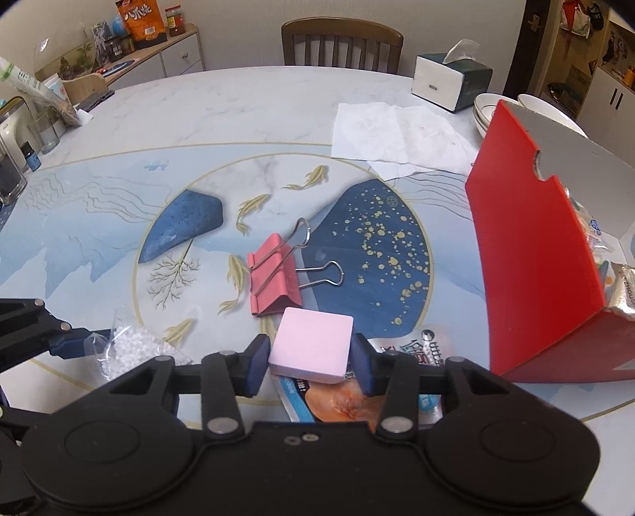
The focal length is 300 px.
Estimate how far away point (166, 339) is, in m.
0.19
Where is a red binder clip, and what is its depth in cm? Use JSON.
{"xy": [276, 287], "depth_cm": 18.5}
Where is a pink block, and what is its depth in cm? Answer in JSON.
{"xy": [312, 343], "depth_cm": 14.2}
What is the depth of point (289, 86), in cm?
41.5
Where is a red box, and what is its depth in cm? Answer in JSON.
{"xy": [552, 330], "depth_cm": 11.3}
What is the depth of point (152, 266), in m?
0.22
